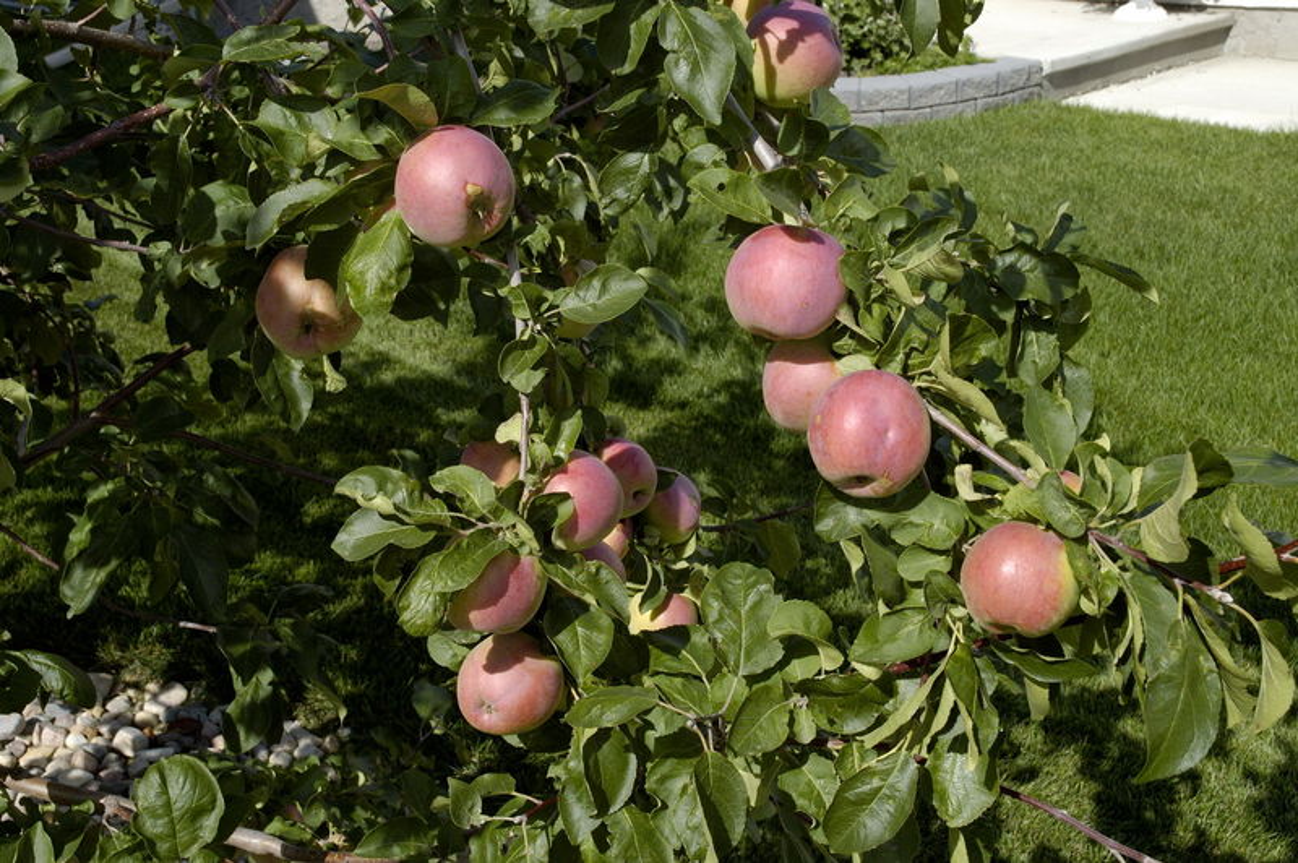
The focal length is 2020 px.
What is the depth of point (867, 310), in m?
1.175
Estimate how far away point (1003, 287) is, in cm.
129.4
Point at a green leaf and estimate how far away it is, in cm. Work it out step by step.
Location: (1180, 706)
Opposite edges: (1169, 776), (1191, 623)
Apparent size = √((1191 - 1169)² + (776 - 623)²) = 155 px
Actual size ≈ 8.0 cm
Distance = focal length · actual size / apparent size = 2020 · 8.0 / 155 = 104.3 cm
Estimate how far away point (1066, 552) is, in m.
1.096
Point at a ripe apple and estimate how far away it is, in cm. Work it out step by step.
Location: (868, 433)
Opposite edges: (854, 497), (885, 372)
Apparent size = √((885 - 854)² + (497 - 372)²) = 129 px
Actual size ≈ 7.3 cm
Distance = focal length · actual size / apparent size = 2020 · 7.3 / 129 = 114.3 cm
